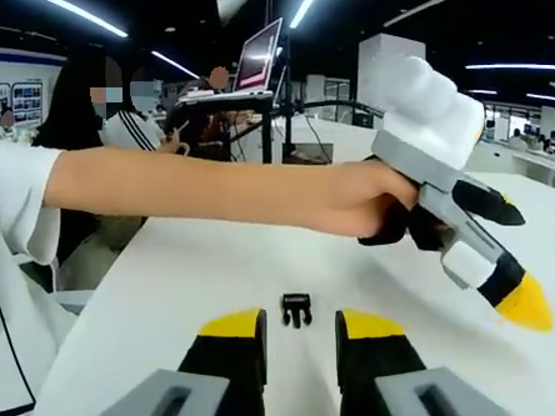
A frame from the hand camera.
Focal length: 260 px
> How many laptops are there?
There is one laptop in view.
> farther from camera: the prong at pixel column 296, row 309 than the spot at column 140, row 44? Reply YES or NO.
NO
> How far is the spot at column 143, row 257 from where the picture was taken? In millimetres, please.
around 233 mm
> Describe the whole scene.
A white table stands in a large indoor room with a dark ceiling and long bright lights. A small black plastic piece sits on the table near yellow-tipped gripper fingers, and an arm stretches across holding a white, grey and black device with a yellow tip. Behind it are people and a laptop on a raised stand.
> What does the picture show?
A small black buckle piece lies on a white table in front of a gripper with yellow-tipped fingers, while an arm reaches across holding another gripper-like device.
